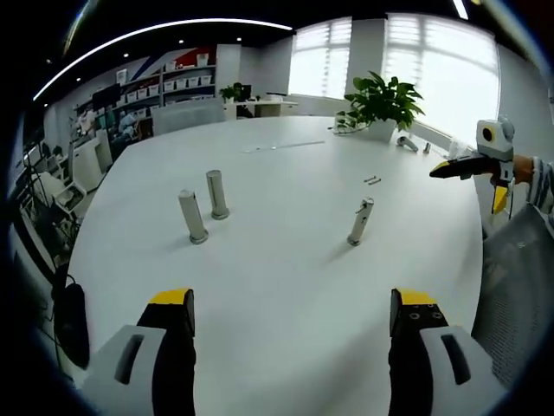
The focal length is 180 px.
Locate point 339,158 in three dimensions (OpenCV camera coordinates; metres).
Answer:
(0.141, -0.148, 0.477)

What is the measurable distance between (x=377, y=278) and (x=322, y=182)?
218 millimetres

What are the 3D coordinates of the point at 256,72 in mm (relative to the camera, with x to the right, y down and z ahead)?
(-902, -3960, 4056)

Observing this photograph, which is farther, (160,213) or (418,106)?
(418,106)

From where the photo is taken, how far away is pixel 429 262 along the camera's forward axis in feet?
0.637

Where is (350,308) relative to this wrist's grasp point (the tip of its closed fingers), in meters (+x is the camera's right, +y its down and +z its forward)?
(0.055, 0.033, 0.035)

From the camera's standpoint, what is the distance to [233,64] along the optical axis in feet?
11.708

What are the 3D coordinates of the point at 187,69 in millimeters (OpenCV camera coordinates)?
(-2444, -3439, 2923)

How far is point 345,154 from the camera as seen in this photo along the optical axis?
1.679ft

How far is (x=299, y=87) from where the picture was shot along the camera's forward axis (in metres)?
3.253

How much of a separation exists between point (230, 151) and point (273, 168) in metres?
0.169

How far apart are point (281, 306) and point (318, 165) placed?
0.341 meters

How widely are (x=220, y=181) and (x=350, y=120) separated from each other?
0.725 m

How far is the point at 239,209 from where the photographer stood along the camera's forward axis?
0.262 metres

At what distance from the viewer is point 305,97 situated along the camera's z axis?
3152 millimetres

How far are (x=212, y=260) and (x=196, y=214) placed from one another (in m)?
0.054

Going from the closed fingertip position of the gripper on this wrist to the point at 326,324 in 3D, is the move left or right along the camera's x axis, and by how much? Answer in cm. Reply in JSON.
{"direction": "right", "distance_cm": 3.0}

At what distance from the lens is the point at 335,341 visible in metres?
0.124

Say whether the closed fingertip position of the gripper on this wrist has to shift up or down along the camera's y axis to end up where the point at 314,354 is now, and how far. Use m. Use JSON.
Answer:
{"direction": "down", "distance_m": 0.056}

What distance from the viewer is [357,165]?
45.0cm

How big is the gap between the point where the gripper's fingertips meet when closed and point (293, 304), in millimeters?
46

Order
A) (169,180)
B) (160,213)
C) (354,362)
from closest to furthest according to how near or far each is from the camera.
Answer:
(354,362) < (160,213) < (169,180)

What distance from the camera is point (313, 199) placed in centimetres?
29.6

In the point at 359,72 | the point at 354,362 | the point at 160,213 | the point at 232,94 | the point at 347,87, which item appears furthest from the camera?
the point at 232,94

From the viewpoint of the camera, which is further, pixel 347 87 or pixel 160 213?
pixel 347 87

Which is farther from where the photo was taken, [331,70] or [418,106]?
[331,70]

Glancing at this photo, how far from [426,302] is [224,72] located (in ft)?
17.639
